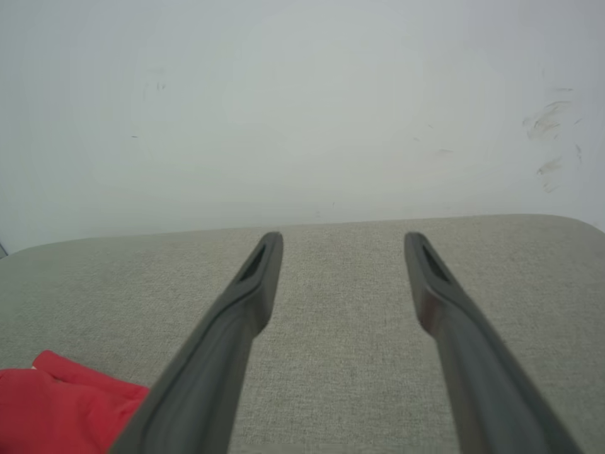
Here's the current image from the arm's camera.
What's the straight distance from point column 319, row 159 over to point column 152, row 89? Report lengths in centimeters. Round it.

37

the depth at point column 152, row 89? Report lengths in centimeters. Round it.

66

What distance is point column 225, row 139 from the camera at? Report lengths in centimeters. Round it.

67

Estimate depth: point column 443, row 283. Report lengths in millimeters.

79

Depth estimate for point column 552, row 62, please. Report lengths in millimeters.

469

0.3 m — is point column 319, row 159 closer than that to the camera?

Nope

